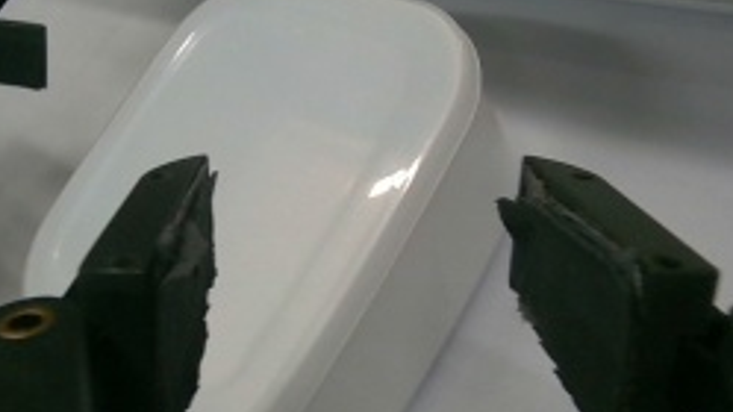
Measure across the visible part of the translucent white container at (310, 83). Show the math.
True size ≈ 12.1 cm
Opposite edges: (117, 112), (443, 340)
Size in the image = √((443 - 117)² + (340 - 112)²) = 398 px
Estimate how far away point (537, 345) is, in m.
0.17
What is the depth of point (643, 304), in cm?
6.9
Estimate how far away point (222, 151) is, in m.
0.17
